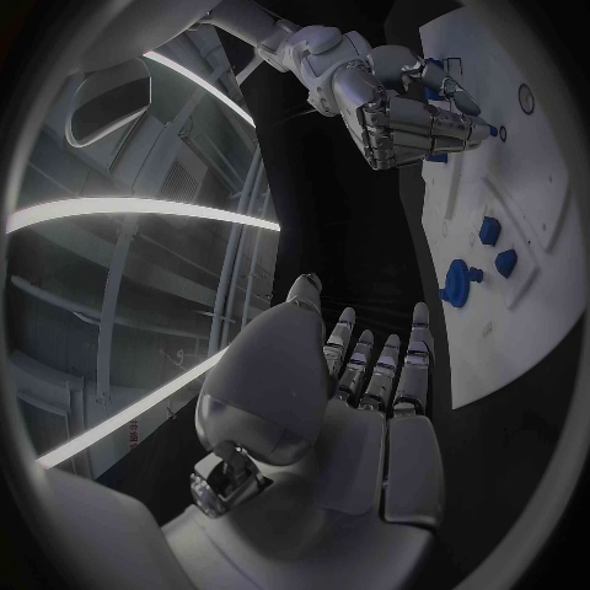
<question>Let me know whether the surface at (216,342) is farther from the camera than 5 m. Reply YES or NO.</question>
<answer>NO</answer>
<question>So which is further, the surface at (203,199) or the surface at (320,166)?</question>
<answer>The surface at (203,199)</answer>
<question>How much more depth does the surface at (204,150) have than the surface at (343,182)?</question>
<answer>About 0.78 m</answer>
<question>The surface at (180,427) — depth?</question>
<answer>About 0.71 m</answer>
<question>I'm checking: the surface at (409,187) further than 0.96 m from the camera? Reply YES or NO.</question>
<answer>NO</answer>
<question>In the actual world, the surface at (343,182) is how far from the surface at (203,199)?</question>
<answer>About 2.06 m</answer>
